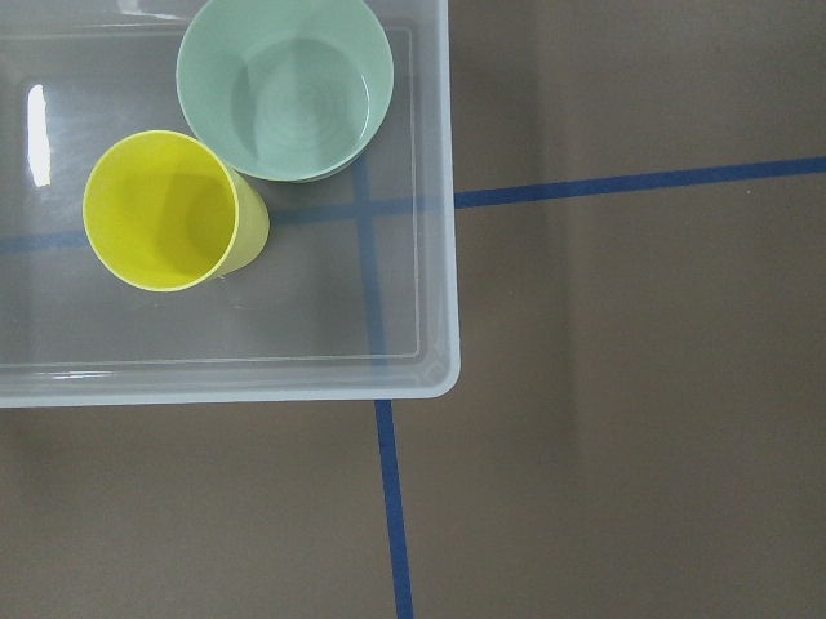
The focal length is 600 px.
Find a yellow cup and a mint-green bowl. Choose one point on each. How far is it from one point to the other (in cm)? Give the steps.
Yellow cup: at (173, 219), depth ≈ 35.5 cm
Mint-green bowl: at (285, 80), depth ≈ 37.3 cm
Difference in the image plane ≈ 10.9 cm
Depth difference = 37.3 - 35.5 = 1.8 cm
Total distance = sqrt(difference in the image plane^2 + depth difference^2) = sqrt(10.9^2 + 1.8^2) = 11.0 cm
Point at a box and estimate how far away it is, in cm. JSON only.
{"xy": [342, 312], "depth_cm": 37.0}
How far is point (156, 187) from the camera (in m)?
0.33
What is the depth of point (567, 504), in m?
0.37
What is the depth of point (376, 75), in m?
0.36
